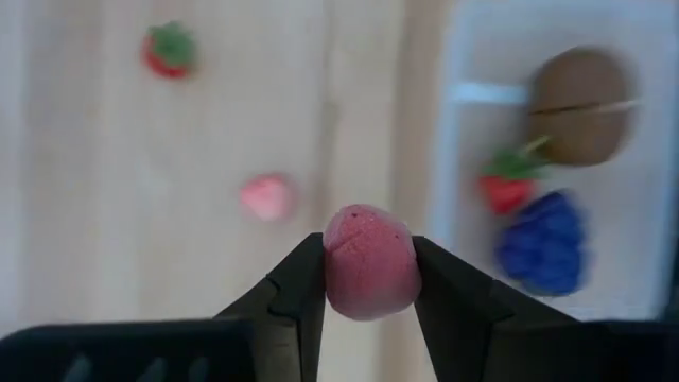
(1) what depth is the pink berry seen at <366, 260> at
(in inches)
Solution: 3.5
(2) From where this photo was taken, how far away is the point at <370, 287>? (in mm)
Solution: 89
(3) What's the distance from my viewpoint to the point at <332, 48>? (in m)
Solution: 0.220
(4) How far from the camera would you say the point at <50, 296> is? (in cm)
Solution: 22.4
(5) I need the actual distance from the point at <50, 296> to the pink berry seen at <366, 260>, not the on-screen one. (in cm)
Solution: 24.5
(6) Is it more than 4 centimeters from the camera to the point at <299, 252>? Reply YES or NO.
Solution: YES
